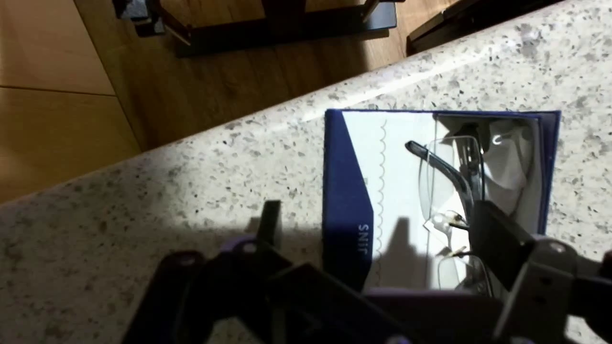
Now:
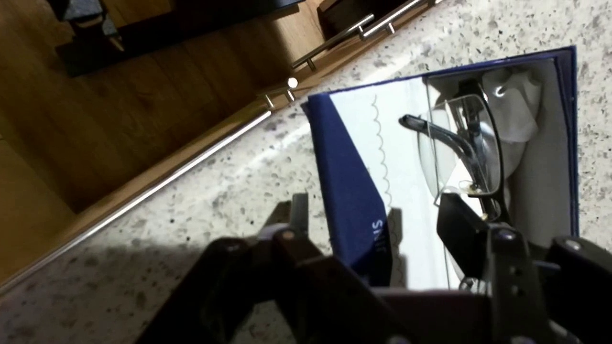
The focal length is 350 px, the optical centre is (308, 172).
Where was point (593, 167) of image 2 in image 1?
hidden
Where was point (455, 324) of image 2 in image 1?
on the gripper
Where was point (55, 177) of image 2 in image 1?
[144, 137]
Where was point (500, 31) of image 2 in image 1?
[462, 91]
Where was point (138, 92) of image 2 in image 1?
[227, 81]
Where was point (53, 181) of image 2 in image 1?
[142, 139]
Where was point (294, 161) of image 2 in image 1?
[242, 158]
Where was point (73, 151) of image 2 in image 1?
[163, 119]
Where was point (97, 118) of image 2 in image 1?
[189, 95]
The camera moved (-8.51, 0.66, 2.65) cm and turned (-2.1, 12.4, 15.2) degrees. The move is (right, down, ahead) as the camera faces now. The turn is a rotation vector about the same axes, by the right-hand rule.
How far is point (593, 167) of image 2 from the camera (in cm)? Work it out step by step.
Same point in image 1: hidden, so can't triangulate
Depth ≈ 25.8 cm
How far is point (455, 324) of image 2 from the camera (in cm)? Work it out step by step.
Same point in image 1: it moves with the camera, so can't triangulate
Depth ≈ 8.5 cm
